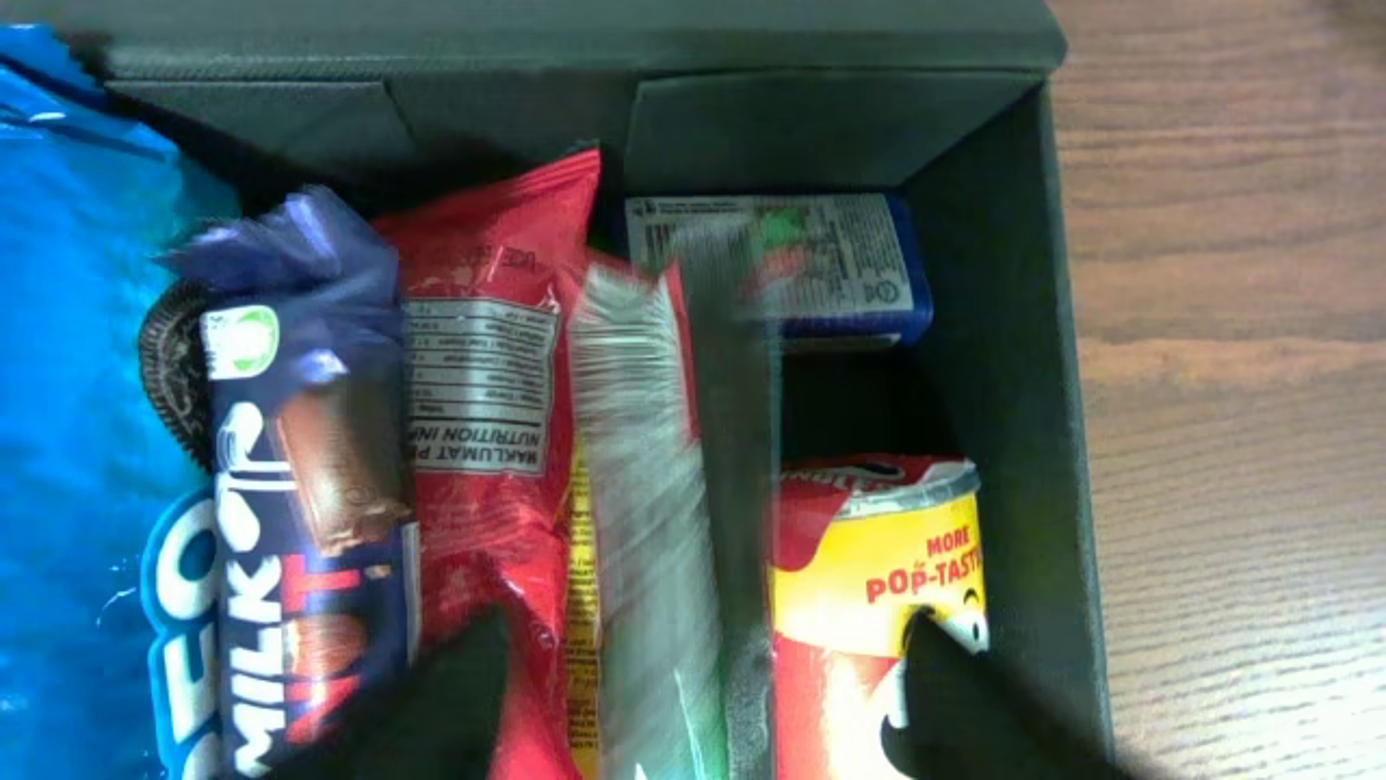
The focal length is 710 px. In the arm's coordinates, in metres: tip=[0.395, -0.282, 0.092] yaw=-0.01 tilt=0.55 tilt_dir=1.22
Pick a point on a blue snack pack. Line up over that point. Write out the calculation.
Blue snack pack: at (295, 269)
Spot straight below the gripper: (656, 588)
Gap right in the picture ~ -0.059 m
Gap up in the picture ~ 0.051 m
Picture right, in the arm's axes = (cos(yaw), sin(yaw)) = (cos(-0.01), sin(-0.01)) = (1.000, -0.010)
Picture up, in the arm's axes = (-sin(yaw), cos(yaw)) = (0.010, 1.000)
Move = gap right * picture right + gap up * picture up = -0.059 * (1.000, -0.010) + 0.051 * (0.010, 1.000) = (-0.058, 0.052) m
Goal = tip + move = (0.395, -0.282) + (-0.058, 0.052) = (0.337, -0.230) m
Distance to move = sqrt((-0.058)**2 + 0.052**2) = 0.078 m
Lined up before the move (within 0.02 m)? 0.078 >= 0.02, so no
